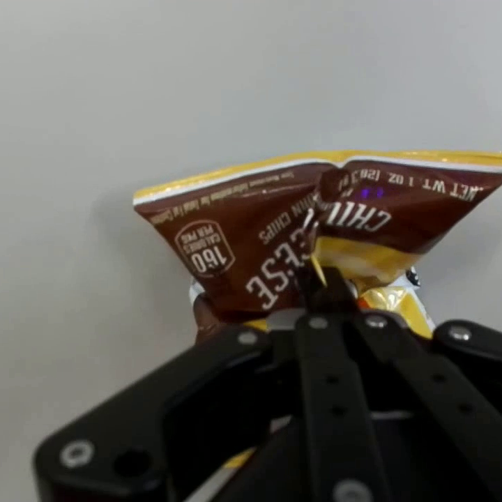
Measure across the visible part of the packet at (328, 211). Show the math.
True span ≈ 4.1 cm
Endpoints: (314, 152), (345, 276)
Apparent span = √((345 - 314)² + (276 - 152)²) = 128 px
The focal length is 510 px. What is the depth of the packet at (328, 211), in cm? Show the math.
Distance = focal length · true span / apparent span = 510 · 4.1 / 128 = 16.3 cm
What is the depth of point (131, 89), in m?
0.194
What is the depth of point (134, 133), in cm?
19.7
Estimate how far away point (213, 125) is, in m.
0.196
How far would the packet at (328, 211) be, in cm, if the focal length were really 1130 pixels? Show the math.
Distance = focal length · true span / apparent span = 1130 · 4.1 / 128 = 36.2 cm
